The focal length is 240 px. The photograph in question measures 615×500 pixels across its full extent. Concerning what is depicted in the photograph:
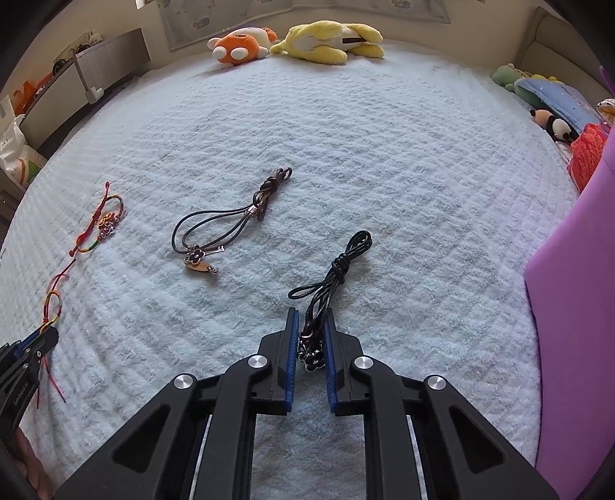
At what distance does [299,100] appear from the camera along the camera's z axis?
9.89 inches

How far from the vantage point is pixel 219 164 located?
193 millimetres

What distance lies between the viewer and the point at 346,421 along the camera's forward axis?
9.8 centimetres

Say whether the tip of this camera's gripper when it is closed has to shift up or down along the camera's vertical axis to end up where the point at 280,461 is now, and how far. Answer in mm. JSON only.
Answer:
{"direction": "down", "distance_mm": 64}

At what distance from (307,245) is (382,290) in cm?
5.3

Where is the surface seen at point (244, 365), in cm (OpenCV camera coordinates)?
(-2.2, 3.5, 7.4)

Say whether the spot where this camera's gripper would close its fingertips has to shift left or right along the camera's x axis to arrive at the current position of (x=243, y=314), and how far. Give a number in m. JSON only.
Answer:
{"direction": "left", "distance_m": 0.038}

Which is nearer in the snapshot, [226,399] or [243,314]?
[226,399]

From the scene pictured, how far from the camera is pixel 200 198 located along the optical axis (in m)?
0.172

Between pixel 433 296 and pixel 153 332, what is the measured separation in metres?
0.173

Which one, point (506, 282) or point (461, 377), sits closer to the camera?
point (461, 377)

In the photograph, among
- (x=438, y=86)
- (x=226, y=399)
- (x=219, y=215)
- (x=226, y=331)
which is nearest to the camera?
(x=226, y=399)

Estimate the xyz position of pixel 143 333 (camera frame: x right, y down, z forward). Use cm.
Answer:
(-10.5, 4.5, 11.8)

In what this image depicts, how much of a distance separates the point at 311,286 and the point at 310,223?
4.5cm

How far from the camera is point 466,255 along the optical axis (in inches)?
5.52

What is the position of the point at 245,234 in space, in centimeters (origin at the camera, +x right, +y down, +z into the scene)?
(-4.2, -1.9, 15.2)

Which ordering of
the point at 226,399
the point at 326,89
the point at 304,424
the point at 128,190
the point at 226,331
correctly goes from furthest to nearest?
the point at 326,89, the point at 128,190, the point at 226,331, the point at 304,424, the point at 226,399

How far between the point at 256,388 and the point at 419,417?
0.181ft

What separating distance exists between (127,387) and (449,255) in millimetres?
229

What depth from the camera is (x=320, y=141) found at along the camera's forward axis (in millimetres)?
202

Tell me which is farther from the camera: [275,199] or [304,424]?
[275,199]

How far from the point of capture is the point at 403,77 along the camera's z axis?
0.326 metres

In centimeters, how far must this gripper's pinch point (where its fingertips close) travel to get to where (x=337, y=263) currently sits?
4.0

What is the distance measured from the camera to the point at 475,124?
243 millimetres

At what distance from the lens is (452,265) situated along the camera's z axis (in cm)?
13.7

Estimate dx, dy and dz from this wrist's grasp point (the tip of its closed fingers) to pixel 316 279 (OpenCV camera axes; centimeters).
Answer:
(0.3, -2.7, 0.6)

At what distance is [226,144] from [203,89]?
24.7cm
